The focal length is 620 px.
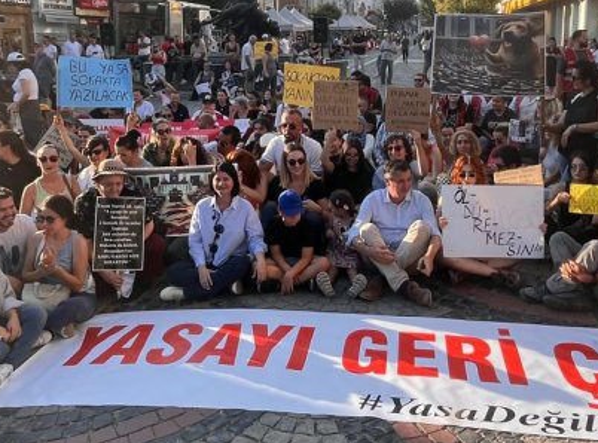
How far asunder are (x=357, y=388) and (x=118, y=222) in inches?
104

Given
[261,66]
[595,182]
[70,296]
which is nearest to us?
[70,296]

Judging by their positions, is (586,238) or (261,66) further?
(261,66)

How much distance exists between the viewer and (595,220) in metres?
6.05

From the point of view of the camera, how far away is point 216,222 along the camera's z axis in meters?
5.83

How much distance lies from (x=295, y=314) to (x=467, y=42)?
5.04 meters

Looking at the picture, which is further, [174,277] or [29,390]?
[174,277]

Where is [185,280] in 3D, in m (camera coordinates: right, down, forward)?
(-1.00, 0.47, 5.74)

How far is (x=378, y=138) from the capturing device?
8952 mm

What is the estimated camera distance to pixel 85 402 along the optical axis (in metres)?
4.28

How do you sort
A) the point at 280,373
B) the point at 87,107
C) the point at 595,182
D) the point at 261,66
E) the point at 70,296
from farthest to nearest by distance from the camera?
the point at 261,66 → the point at 87,107 → the point at 595,182 → the point at 70,296 → the point at 280,373

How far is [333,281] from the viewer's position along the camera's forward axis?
5932mm

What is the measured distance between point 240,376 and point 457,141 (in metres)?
3.41

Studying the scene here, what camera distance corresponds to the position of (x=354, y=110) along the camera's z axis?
8065 millimetres

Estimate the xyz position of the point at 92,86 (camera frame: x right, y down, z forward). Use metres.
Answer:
(-3.20, -2.15, 9.58)

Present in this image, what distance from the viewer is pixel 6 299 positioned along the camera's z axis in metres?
4.79

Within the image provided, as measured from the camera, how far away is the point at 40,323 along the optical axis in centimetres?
495

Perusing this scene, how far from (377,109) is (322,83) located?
9.49 ft

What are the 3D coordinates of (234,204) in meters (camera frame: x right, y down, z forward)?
(-0.59, -0.20, 5.83)

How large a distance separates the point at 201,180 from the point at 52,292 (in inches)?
70.6

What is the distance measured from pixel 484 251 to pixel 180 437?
10.3 ft

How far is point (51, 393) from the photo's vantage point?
4416 millimetres

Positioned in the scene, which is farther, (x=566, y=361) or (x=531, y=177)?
(x=531, y=177)
